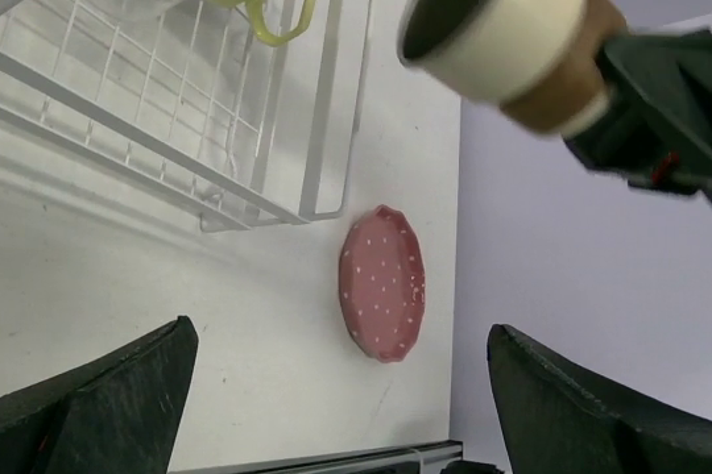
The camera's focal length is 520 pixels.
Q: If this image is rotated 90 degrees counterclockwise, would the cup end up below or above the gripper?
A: above
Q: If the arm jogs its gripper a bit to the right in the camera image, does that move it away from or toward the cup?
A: toward
